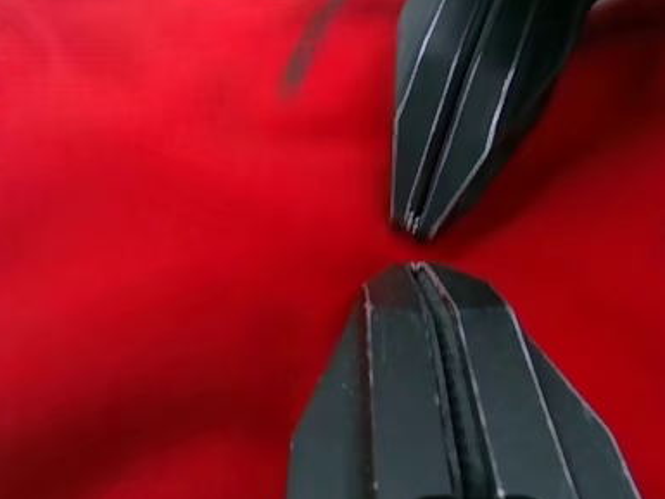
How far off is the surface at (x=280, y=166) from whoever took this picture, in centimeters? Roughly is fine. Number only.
11
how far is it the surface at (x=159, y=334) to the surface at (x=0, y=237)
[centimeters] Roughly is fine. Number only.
3
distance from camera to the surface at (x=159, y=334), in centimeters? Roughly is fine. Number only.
9
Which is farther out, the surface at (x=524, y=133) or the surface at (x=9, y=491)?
surface at (x=524, y=133)
